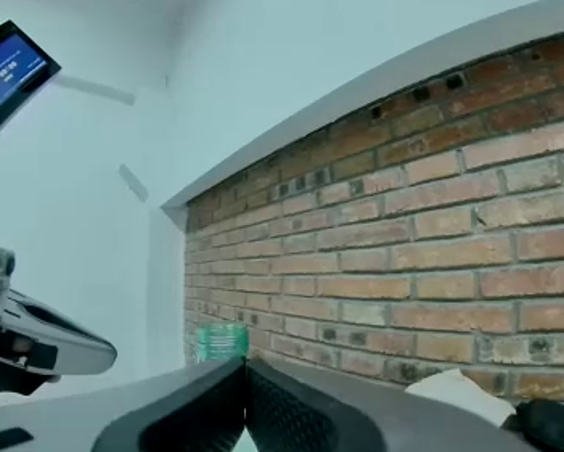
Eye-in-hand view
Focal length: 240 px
How far does the jar at 222,341 lie from the point of view of this shot (millimetres)? No need to be exact. Digits only.
Answer:
244
Tell me the distance between the camera and pixel 126,161. [millimetres] No need to be exact. Digits only.
Answer:
1155
I want to know how far pixel 314,41 is from the camera. [millimetres] No need to be exact. Digits only.
Answer:
535
Pixel 132,301 vs pixel 294,282: is the first one farther from the camera? True or false?
Answer:
True
Report the point-to-point distance between pixel 294,282 and the jar at 222,341. [millimetres] No need to be exact. Digits only.
Answer:
442
Depth reading at pixel 45,201 (millimetres)? No need to be exact. Digits only.
Answer:
853
Find the depth of pixel 73,248. [millimetres] No need to be exact. Digits only.
Answer:
919
